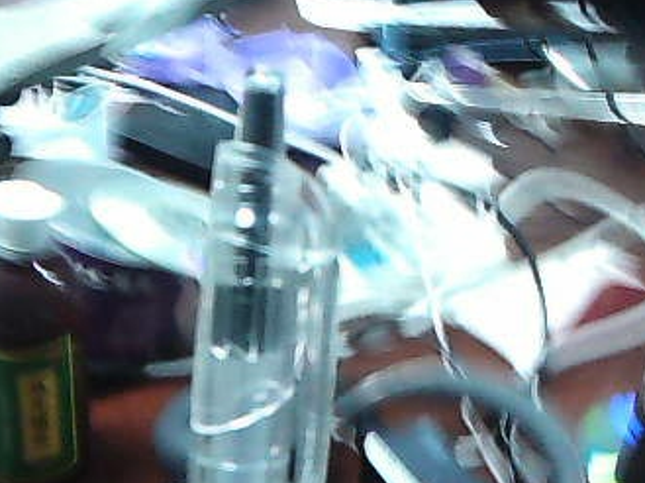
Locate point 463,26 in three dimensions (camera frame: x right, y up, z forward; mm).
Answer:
(182, 276, 1134)

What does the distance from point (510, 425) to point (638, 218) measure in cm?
35.0

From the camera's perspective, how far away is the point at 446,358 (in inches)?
24.05

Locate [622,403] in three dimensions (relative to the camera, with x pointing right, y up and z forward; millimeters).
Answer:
(194, -104, 594)

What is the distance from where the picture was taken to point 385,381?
1.776ft

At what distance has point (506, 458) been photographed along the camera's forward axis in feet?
1.677

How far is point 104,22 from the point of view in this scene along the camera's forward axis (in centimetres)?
49.6

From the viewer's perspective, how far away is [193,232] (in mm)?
568

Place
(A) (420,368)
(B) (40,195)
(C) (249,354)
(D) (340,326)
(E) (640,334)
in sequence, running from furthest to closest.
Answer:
(E) (640,334) > (D) (340,326) > (A) (420,368) > (B) (40,195) > (C) (249,354)

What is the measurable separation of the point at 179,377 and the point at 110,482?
9.5cm

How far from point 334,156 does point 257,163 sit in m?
0.642

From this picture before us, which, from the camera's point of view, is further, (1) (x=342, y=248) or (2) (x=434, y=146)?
(2) (x=434, y=146)

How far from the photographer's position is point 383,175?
71.6 cm

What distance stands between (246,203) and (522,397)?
0.431 m

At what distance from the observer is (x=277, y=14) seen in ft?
4.118

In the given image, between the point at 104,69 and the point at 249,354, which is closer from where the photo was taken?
the point at 249,354

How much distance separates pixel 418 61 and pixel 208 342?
3.030ft

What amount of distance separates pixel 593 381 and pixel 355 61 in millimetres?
456

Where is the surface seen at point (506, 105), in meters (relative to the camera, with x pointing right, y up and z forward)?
(0.196, 0.145, 0.943)

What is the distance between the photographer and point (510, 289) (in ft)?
2.243

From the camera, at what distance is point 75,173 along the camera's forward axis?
0.577 metres

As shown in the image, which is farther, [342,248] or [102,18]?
[342,248]

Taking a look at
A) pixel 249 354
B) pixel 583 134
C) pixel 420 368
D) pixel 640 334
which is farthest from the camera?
pixel 583 134
